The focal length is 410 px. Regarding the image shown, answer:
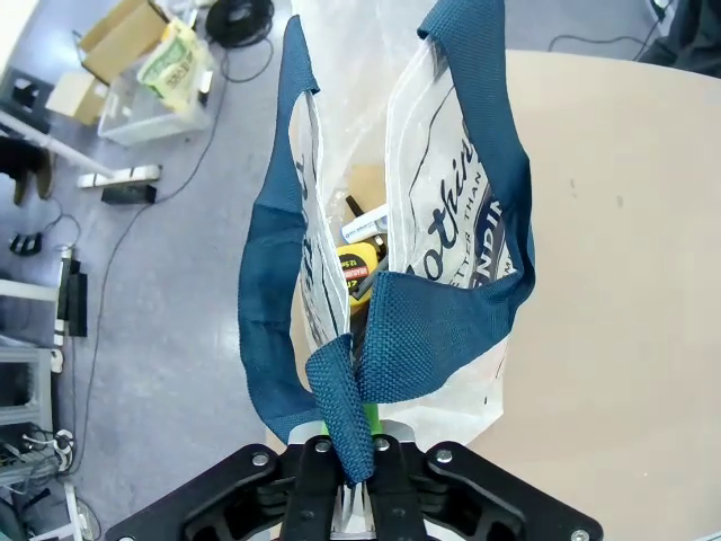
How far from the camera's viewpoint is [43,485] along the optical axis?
1.406 metres

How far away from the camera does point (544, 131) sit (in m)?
0.391

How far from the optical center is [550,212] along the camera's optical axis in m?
0.381

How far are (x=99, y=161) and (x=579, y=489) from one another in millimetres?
2114

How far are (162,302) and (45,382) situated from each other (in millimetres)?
853

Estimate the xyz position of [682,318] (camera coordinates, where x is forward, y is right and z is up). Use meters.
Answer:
(0.335, 0.342, -0.045)

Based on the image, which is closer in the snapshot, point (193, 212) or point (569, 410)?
point (569, 410)

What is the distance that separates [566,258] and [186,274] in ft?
4.499

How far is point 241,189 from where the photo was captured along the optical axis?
1425 millimetres

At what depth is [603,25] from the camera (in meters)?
1.183

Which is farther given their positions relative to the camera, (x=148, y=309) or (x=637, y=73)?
(x=148, y=309)

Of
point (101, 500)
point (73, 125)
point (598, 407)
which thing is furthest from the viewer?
point (73, 125)

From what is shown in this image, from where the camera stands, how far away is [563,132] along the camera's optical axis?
0.387 metres

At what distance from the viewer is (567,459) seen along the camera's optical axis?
0.346 meters

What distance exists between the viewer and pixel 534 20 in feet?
4.055

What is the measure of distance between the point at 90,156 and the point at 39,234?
54.5 cm

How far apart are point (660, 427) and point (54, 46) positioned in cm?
330.6

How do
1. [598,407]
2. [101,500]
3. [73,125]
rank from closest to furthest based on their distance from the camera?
[598,407] → [101,500] → [73,125]

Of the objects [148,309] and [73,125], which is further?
[73,125]

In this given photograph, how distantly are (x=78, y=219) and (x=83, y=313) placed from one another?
0.468 metres

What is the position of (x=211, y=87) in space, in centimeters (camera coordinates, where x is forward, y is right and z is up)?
(153.3, -63.2, 80.4)

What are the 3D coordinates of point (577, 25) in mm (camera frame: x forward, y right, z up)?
(1204, 840, 969)

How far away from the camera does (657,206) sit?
35.5 centimetres
